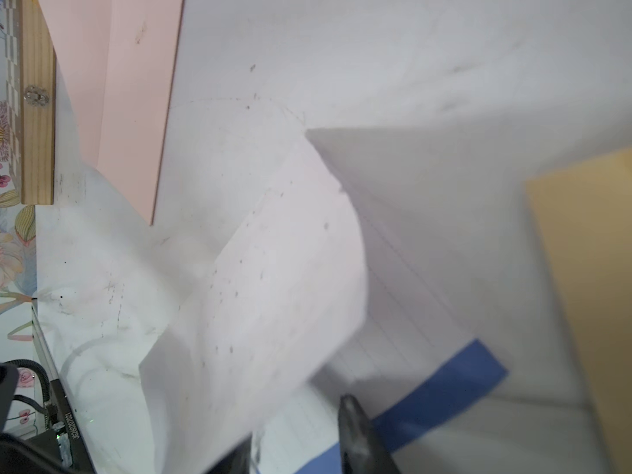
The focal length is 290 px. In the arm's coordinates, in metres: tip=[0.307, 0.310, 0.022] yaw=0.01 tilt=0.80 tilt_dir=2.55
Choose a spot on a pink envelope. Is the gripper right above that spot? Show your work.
Pink envelope: pixel (114, 40)
Spot straight below the gripper: (317, 400)
Error right in the picture ≈ -0.174 m
Error up in the picture ≈ 0.183 m
Picture right, in the arm's axes = (cos(yaw), sin(yaw)) = (cos(0.01), sin(0.01)) = (1.000, 0.010)
Picture up, in the arm's axes = (-sin(yaw), cos(yaw)) = (-0.010, 1.000)
Move = error right × picture right + error up × picture up = -0.174 × (1.000, 0.010) + 0.183 × (-0.010, 1.000) = (-0.176, 0.181) m
New position = tip + move = (0.307, 0.310) + (-0.176, 0.181) = (0.131, 0.491) m
Distance to move = √((-0.176)² + 0.181²) = 0.252 m
Lined up (within 0.02 m)? 0.252 ≥ 0.02, so no
